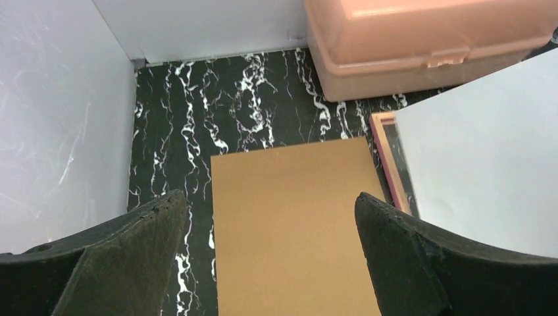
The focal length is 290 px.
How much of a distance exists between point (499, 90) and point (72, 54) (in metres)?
0.606

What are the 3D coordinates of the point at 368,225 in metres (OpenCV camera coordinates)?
(0.043, 0.029, 0.128)

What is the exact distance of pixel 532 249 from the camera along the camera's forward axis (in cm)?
33.4

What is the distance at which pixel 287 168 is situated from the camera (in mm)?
533

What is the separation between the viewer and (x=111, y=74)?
1.834 feet

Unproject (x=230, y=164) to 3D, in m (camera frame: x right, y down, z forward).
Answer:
(-0.082, 0.008, 0.539)

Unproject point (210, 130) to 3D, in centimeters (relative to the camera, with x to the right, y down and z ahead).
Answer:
(-12.7, -6.2, 57.6)

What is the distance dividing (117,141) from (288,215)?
354 mm

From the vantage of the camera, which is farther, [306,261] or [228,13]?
[228,13]

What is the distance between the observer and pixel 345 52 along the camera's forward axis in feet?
1.545

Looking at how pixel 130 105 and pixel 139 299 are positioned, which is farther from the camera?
pixel 130 105

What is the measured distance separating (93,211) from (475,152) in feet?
1.837

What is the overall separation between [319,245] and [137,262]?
1.333 ft

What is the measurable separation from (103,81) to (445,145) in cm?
58.8

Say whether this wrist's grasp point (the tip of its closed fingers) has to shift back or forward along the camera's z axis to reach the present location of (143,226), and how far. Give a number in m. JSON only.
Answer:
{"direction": "back", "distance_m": 0.048}

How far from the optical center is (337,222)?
48.6cm

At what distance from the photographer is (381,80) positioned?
1.769 feet

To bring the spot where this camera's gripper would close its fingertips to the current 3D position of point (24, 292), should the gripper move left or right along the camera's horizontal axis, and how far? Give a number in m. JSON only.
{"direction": "left", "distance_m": 0.046}

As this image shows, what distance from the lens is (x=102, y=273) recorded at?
78 millimetres

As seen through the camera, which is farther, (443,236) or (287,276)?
(287,276)

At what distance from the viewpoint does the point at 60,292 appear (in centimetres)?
6.2

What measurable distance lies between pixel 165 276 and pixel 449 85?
67.0cm

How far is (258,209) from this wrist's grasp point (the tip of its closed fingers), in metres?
0.357

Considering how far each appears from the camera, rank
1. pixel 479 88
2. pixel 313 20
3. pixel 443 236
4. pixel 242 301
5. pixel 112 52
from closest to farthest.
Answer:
pixel 443 236
pixel 479 88
pixel 242 301
pixel 313 20
pixel 112 52

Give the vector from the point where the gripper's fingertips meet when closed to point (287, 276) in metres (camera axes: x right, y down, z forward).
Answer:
(0.025, 0.166, 0.300)

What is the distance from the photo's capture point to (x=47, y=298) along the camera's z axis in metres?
0.059

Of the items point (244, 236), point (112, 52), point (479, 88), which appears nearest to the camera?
point (479, 88)
